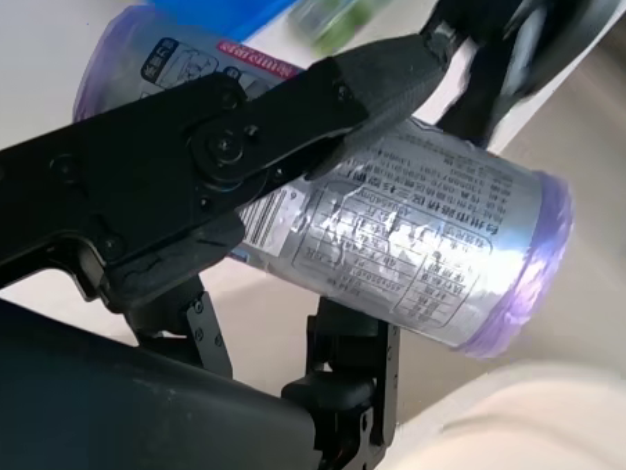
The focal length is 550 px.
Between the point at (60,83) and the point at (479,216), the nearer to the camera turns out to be the point at (479,216).
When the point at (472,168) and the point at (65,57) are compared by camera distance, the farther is the point at (65,57).
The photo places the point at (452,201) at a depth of 4.5 inches.
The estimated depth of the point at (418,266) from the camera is 4.5 inches.
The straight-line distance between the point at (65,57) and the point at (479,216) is 10.2 inches.
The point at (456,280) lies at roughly 4.5 inches from the camera.
